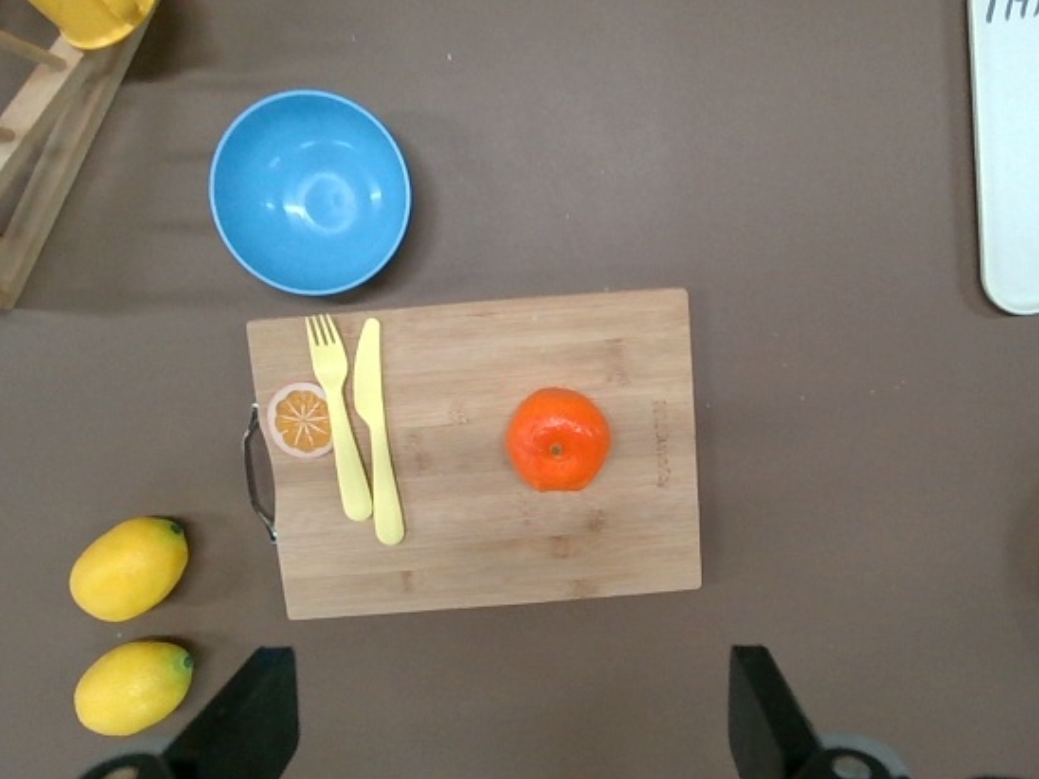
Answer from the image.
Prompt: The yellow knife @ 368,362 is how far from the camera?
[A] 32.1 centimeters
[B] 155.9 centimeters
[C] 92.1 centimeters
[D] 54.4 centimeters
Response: [D] 54.4 centimeters

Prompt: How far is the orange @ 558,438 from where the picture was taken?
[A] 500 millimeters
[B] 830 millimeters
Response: [A] 500 millimeters

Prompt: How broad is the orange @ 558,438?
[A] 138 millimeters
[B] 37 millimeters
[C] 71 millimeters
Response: [C] 71 millimeters

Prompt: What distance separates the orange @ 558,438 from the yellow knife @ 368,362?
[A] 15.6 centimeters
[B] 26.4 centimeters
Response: [A] 15.6 centimeters

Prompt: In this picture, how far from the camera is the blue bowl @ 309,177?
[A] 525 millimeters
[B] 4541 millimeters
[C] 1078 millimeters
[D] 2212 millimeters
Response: [A] 525 millimeters

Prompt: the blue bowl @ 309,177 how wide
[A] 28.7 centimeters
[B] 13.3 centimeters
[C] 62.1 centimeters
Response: [B] 13.3 centimeters

